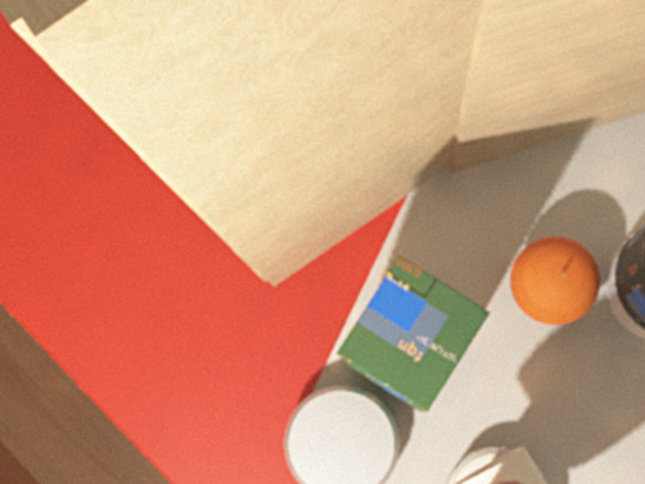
**Please report the distance between the lens and the can near (342, 444). Roughly is fine. Tell me briefly.**
I'd say 85 centimeters.

**Say the depth of the spot at pixel (474, 153). Roughly is fine. Tell me briefly.**
86 centimeters or so.

**Checking: how far is the spot at pixel (582, 128) from my camera right now? Roughly is fine. Tell me briefly.**
I'd say 89 centimeters.

**i need the depth for the spot at pixel (342, 236)
Roughly is fine. Tell me briefly.**
That's 90 centimeters.

**How much distance separates the camera from the box near (412, 334)? Roughly is fine. Tell me briefly.**
Approximately 71 centimeters.

**How far back from the lens is the spot at pixel (632, 307)? Roughly is fine. Tell me briefly.**
82 centimeters, roughly.

**Can you tell how far the spot at pixel (511, 471) is from the camera? Roughly is fine. Tell me briefly.**
73 centimeters, roughly.

**From the can near (342, 444), how far is the box near (412, 334)? Roughly is fine. Tell me briefly.**
My estimate is 17 centimeters.

